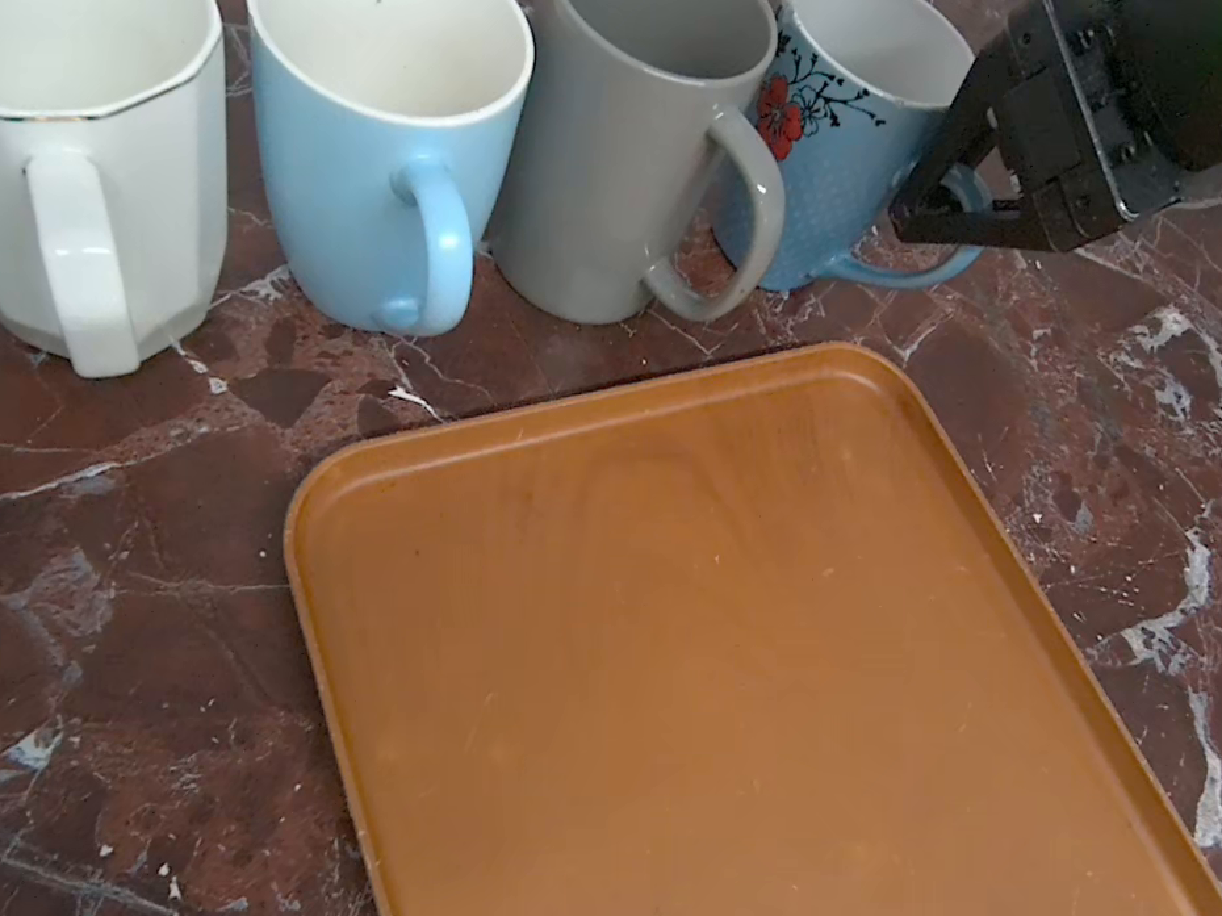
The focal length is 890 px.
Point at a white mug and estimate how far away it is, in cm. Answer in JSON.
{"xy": [17, 1], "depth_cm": 24.6}
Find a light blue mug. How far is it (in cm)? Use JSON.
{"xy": [385, 28], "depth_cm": 29.6}
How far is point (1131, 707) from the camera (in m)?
0.357
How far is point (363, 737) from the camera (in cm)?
26.2
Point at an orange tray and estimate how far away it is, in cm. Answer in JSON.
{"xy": [718, 712], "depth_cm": 29.9}
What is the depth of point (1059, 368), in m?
0.444
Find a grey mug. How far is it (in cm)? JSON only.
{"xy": [656, 22], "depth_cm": 32.8}
